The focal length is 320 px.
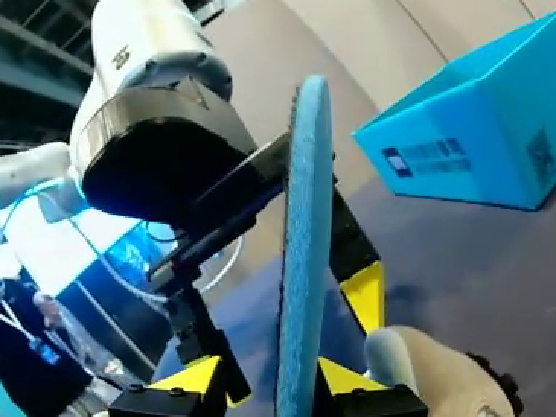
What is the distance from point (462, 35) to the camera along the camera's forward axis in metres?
1.655

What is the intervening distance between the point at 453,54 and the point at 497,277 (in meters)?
2.140

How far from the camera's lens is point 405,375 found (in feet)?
0.277

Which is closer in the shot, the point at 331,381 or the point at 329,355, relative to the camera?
the point at 331,381

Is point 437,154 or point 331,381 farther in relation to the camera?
point 437,154

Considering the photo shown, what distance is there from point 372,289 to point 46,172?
61.4cm

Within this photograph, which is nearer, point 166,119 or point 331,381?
point 331,381

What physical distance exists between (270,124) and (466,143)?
153.8 centimetres

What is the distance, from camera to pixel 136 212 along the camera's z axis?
159mm

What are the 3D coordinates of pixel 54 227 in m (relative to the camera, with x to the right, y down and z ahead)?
(-1.238, 0.074, 1.467)

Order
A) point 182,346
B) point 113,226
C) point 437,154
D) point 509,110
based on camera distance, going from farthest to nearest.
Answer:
point 113,226 → point 437,154 → point 509,110 → point 182,346

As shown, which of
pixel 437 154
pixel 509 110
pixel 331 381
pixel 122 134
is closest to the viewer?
pixel 331 381

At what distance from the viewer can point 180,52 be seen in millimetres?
189

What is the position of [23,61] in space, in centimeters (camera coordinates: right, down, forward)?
(-367.4, -230.9, 324.8)

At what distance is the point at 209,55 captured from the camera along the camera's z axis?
0.659ft

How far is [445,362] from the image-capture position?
86 millimetres

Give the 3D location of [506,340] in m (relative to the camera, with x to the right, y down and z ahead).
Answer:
(0.160, 0.086, 0.167)

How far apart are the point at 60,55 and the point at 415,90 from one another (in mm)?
5436

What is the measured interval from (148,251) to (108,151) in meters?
2.111

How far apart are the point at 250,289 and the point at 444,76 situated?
65.4 centimetres

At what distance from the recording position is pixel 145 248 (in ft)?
6.685

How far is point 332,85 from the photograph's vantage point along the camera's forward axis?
1679 millimetres

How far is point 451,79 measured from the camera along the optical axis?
590mm
